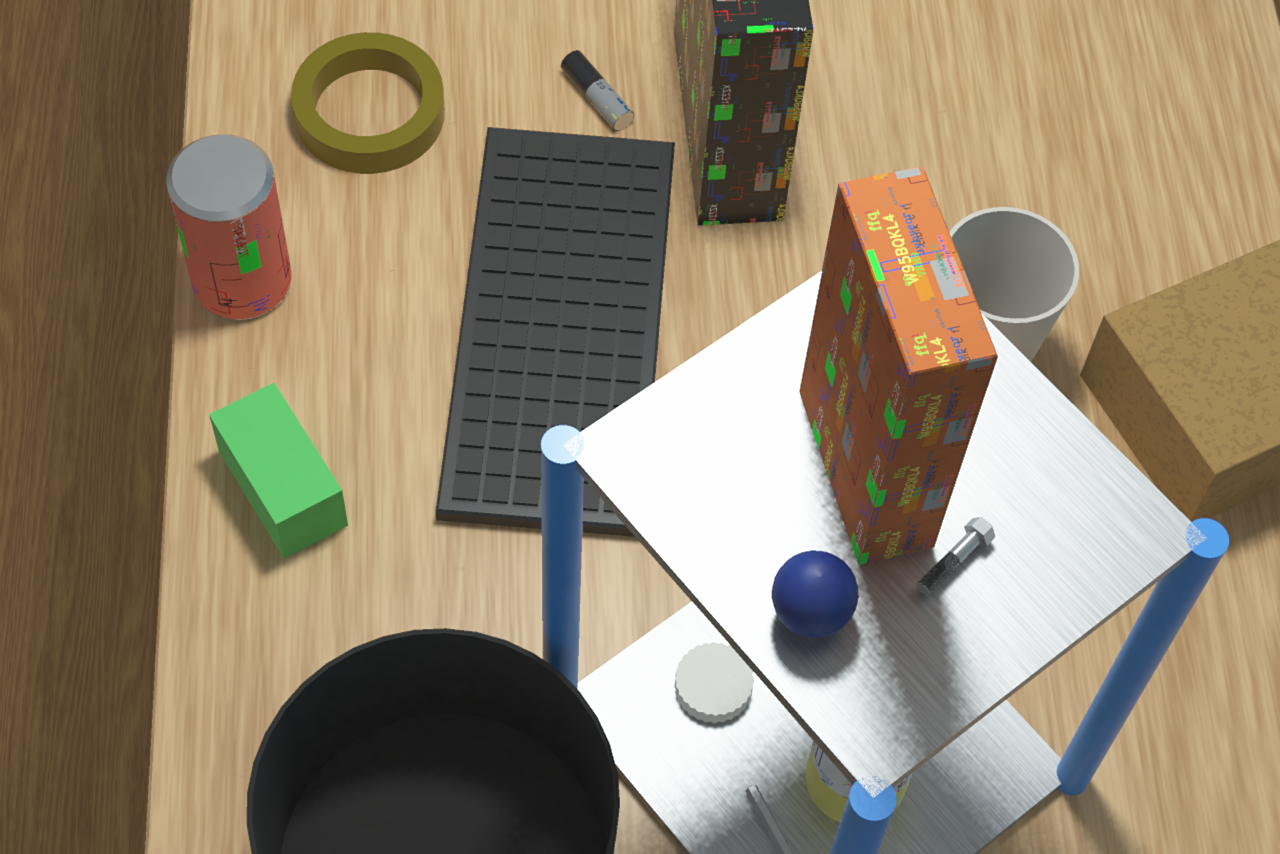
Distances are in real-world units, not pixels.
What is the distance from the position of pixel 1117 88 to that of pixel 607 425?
67.5 centimetres

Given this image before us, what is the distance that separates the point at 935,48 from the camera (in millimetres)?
1623

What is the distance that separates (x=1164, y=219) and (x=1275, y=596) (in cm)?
28.8

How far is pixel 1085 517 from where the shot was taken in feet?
3.529

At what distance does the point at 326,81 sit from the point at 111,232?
1.137 metres

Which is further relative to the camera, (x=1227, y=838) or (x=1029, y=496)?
(x=1227, y=838)

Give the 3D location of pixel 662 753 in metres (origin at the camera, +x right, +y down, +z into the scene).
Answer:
(0.013, 0.194, 1.341)

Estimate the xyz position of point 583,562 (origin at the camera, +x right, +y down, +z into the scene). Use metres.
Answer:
(-0.035, 0.085, 1.412)

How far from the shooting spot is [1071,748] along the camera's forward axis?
130.6 centimetres

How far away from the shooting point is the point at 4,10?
9.192 ft

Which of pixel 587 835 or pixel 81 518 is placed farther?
pixel 81 518

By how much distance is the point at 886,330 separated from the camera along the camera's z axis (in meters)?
0.927

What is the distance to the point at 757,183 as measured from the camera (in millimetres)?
1502

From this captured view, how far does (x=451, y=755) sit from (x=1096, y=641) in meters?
0.403

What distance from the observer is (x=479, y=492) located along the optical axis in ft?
4.652

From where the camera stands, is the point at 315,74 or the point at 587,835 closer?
the point at 587,835

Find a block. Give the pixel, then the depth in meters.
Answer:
(279, 470), 1.383 meters

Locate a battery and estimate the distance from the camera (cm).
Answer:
(597,90), 157.2 cm

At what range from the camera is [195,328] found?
1486mm
